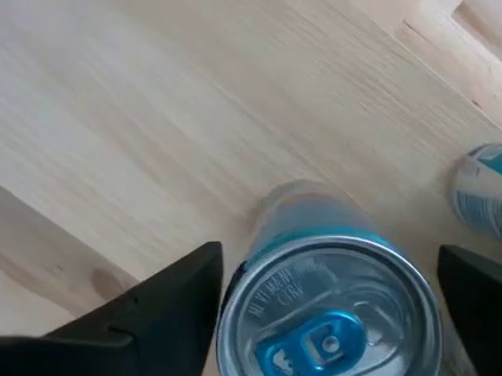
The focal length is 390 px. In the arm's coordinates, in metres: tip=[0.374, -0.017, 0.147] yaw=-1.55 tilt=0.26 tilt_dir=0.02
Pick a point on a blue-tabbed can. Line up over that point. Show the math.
Blue-tabbed can: at (325, 323)
Spot straight below the gripper: (341, 257)
Gap right in the picture: about -0.006 m
Gap up in the picture: about -0.010 m
Picture right, in the arm's axes = (cos(yaw), sin(yaw)) = (cos(-1.55), sin(-1.55)) = (0.021, -1.000)
Picture up, in the arm's axes = (-sin(yaw), cos(yaw)) = (1.000, 0.021)
Move = gap right * picture right + gap up * picture up = -0.006 * (0.021, -1.000) + (-0.010) * (1.000, 0.021) = (-0.010, 0.006) m
New position = tip + move = (0.374, -0.017) + (-0.010, 0.006) = (0.364, -0.011) m
Distance to move = sqrt((-0.010)^2 + 0.006^2) = 0.012 m
Lined up before moving (within 0.02 m)? 0.012 < 0.02, so yes
